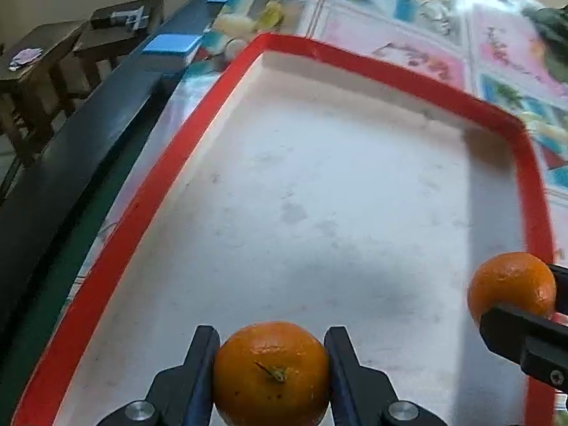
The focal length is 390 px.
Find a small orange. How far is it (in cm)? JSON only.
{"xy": [270, 372], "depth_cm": 8.6}
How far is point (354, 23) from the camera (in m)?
0.275
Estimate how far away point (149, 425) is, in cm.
6.8
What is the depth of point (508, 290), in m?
0.118
